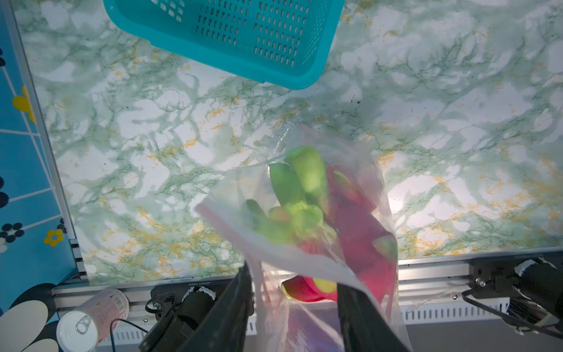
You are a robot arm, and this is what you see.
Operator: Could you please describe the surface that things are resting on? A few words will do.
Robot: A marble-patterned surface
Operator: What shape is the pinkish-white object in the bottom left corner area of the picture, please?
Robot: Roughly cylindrical
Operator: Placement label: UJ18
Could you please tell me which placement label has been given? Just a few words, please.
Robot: UJ18
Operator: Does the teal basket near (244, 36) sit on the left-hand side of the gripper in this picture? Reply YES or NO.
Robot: YES
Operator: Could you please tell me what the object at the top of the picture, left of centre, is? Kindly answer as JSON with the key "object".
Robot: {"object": "teal plastic basket"}
